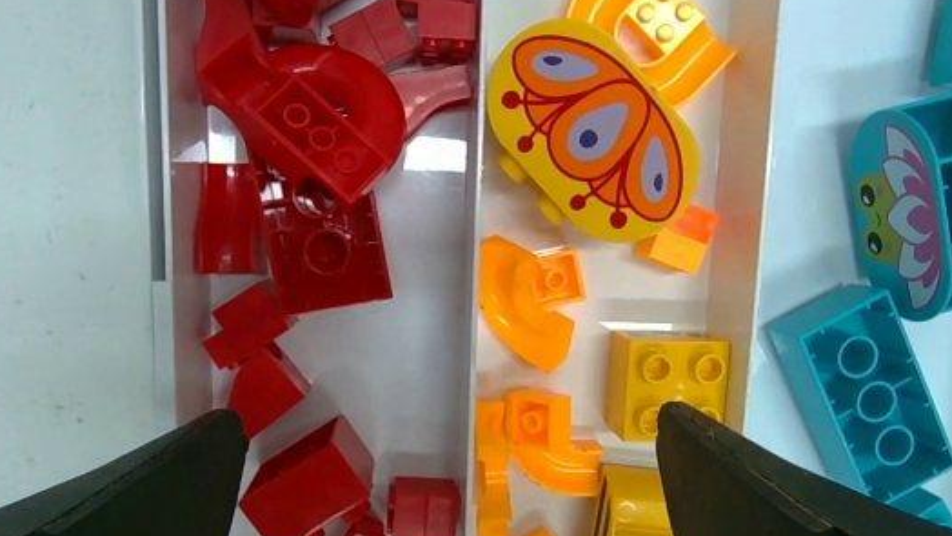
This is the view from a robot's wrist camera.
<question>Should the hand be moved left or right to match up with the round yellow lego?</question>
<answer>Right.</answer>
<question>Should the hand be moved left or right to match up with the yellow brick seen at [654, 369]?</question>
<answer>Right.</answer>
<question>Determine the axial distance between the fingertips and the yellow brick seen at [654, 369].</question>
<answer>1.8 in.</answer>
